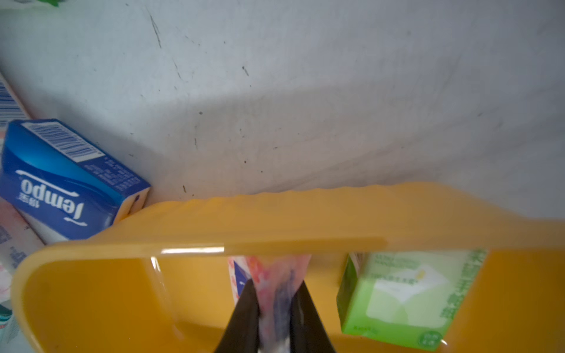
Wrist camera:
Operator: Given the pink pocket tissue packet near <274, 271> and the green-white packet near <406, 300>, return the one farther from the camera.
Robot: green-white packet
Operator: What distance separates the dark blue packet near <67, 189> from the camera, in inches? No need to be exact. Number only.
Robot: 4
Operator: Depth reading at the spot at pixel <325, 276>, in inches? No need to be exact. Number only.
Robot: 5
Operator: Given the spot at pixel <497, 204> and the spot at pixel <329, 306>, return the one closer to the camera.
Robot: spot at pixel <497, 204>
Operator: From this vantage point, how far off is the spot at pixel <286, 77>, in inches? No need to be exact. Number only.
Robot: 4
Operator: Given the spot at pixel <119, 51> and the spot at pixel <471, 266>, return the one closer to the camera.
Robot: spot at pixel <471, 266>
